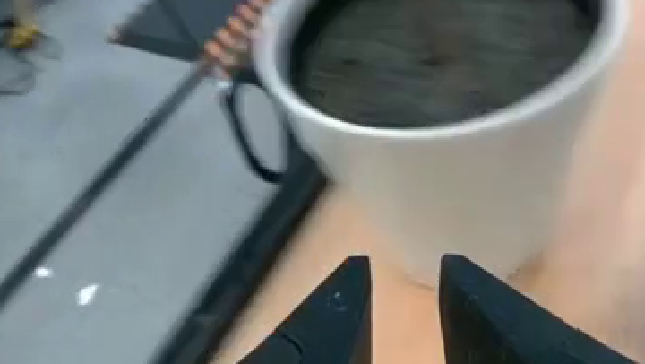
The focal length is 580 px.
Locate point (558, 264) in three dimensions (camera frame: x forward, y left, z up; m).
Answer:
(0.286, -0.119, -0.042)

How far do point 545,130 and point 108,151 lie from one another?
5.572ft

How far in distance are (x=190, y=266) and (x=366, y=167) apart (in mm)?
1263

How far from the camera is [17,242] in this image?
1597 mm

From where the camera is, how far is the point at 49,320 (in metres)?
1.41

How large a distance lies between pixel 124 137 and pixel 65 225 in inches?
12.31

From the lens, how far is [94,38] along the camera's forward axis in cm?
212.9

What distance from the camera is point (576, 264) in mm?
283

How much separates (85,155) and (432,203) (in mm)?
1712

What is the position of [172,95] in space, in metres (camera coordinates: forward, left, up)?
(1.810, 0.456, 0.263)

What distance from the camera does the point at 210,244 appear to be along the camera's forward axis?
1.42 m

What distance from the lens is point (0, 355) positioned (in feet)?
4.54

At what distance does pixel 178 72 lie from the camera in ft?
6.14

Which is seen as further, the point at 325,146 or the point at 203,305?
the point at 203,305

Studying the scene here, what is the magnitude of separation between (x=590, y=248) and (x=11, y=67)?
228.4 cm

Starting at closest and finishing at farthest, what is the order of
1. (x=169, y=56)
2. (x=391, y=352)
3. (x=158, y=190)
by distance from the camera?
(x=391, y=352)
(x=158, y=190)
(x=169, y=56)

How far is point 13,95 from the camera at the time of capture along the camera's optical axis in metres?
2.03

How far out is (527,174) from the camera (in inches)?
7.91

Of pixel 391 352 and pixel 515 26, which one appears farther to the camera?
pixel 391 352

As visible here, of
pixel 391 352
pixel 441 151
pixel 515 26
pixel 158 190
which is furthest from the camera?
pixel 158 190

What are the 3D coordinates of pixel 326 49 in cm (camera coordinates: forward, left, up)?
(24.0, -0.2, 5.5)

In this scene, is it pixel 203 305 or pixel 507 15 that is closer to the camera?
pixel 507 15

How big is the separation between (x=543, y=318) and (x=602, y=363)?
0.01 metres
